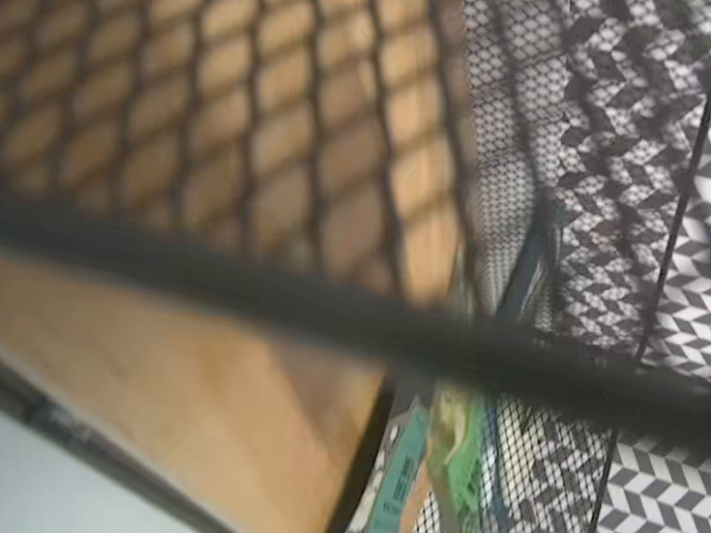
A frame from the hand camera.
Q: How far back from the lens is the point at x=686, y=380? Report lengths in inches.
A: 1.6
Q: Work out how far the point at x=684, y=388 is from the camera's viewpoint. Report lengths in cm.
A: 4.0
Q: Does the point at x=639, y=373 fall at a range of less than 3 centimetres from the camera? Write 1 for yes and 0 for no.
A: 0
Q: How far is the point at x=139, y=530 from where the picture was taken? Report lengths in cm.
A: 16.2
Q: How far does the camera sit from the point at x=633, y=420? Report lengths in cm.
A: 4.0
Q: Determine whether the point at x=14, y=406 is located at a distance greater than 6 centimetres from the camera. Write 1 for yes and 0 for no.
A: 1
